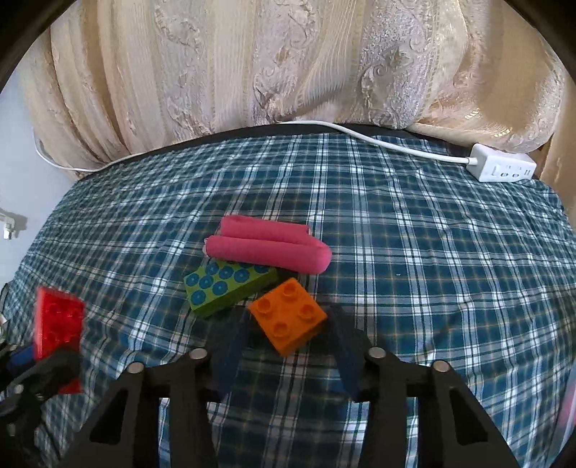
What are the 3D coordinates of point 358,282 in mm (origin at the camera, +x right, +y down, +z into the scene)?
(45, 19, 140)

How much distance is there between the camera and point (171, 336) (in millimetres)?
127

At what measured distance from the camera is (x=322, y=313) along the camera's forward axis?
0.360 ft

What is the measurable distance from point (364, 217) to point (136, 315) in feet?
0.657

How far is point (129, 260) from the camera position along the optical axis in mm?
177

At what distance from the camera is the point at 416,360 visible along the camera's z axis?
0.102m

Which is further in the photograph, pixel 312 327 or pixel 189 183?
pixel 189 183

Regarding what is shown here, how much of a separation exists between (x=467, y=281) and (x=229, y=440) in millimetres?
189

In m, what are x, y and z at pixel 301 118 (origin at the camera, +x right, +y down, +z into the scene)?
(0.019, -0.215, 0.308)

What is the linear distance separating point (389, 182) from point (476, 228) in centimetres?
10.1

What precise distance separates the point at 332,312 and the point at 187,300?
10.2cm

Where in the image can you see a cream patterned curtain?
(288, 61)

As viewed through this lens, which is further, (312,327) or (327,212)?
(327,212)

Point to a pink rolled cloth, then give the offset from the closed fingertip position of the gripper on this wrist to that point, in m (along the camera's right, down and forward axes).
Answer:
[268, 248], offset (-0.014, -0.039, 0.005)

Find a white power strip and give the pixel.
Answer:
(502,167)

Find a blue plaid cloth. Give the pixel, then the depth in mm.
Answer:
(432,270), 137 mm

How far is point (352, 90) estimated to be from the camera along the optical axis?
23.1 cm

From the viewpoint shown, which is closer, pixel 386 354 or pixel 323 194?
pixel 386 354

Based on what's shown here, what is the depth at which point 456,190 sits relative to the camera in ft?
0.620

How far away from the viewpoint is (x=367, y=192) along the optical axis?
19.5 centimetres

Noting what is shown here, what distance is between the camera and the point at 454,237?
0.496 feet

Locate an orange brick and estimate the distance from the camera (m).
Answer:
[288, 315], 0.111 m
